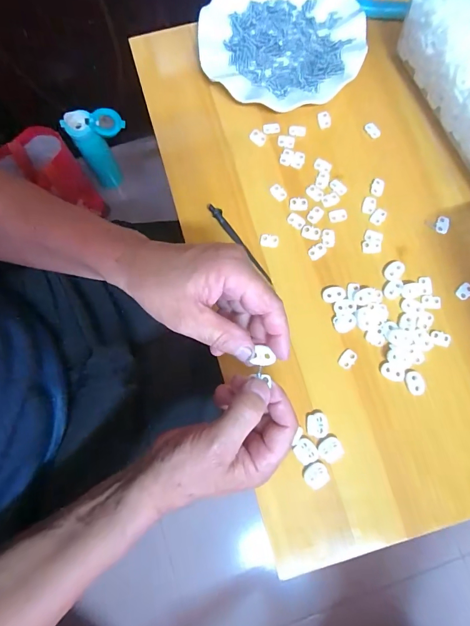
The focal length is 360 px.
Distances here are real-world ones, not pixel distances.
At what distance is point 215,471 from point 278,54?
1.460 ft

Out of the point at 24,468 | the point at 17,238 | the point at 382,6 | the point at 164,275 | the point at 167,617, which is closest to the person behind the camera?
the point at 164,275

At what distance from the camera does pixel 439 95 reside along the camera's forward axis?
37.3 cm

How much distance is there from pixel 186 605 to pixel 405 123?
0.972 metres

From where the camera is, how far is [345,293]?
361mm

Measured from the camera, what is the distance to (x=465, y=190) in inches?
15.24

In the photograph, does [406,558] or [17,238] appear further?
[406,558]

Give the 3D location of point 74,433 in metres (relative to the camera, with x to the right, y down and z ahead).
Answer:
(-0.169, 0.127, 0.376)

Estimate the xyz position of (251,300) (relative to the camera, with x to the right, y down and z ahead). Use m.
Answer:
(0.012, -0.009, 0.254)

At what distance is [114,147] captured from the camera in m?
0.944

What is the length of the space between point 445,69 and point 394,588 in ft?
2.984

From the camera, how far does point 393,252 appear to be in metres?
0.373

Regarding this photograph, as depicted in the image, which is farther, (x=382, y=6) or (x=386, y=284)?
(x=382, y=6)

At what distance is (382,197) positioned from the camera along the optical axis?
1.258 feet

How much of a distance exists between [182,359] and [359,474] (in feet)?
0.735

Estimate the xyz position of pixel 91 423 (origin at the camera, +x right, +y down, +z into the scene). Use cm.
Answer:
(-15.5, 11.9, 38.6)

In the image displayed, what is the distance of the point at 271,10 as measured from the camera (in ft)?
1.379

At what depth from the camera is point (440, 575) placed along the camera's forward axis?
0.742m

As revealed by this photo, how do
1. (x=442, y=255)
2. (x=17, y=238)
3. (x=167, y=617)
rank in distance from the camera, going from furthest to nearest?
(x=167, y=617)
(x=442, y=255)
(x=17, y=238)

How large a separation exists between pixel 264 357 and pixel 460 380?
213 millimetres

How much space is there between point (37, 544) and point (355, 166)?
458mm

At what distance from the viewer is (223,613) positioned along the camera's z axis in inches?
30.12

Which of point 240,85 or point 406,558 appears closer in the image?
point 240,85
